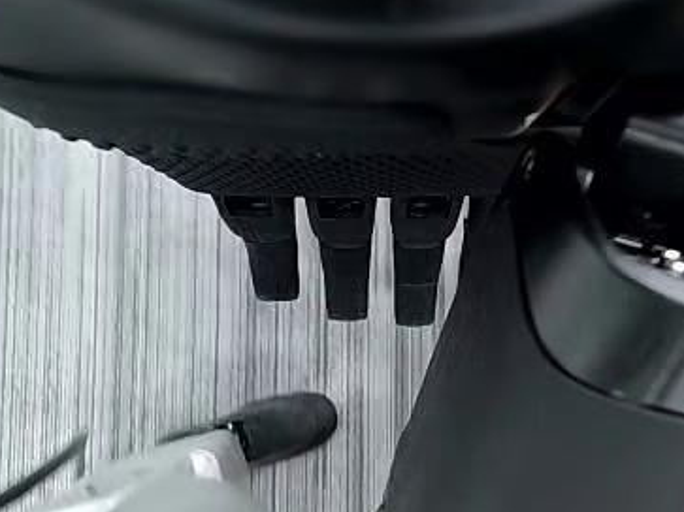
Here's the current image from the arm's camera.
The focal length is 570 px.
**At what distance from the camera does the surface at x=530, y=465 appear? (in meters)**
The camera is 0.057 m from the surface at x=530, y=465.

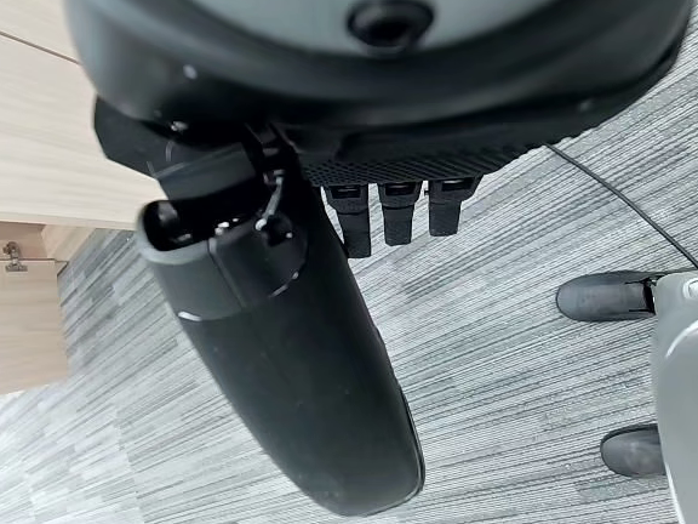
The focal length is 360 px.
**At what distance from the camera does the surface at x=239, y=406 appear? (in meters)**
The camera is 0.074 m from the surface at x=239, y=406.

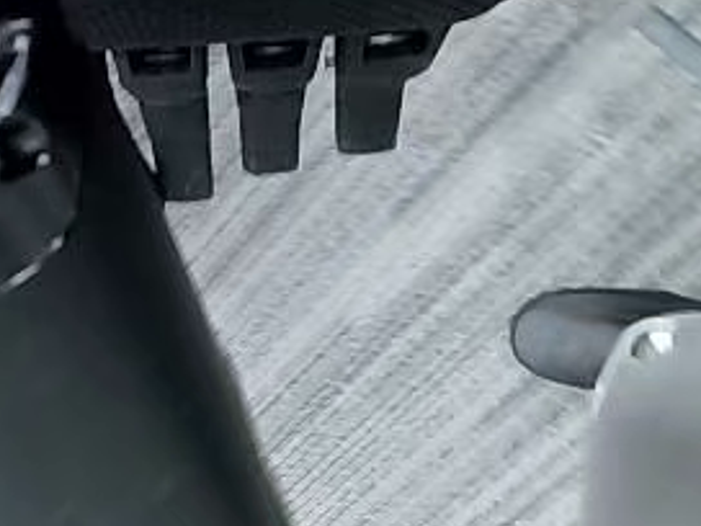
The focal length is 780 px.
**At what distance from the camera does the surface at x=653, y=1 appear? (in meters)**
The camera is 0.566 m from the surface at x=653, y=1.

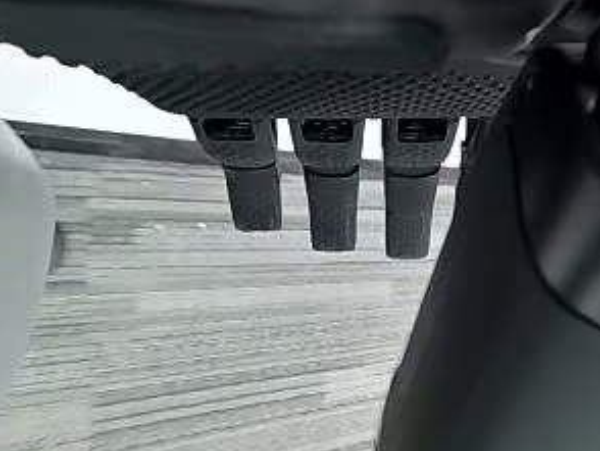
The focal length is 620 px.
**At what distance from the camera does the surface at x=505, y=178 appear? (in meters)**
The camera is 0.059 m from the surface at x=505, y=178.

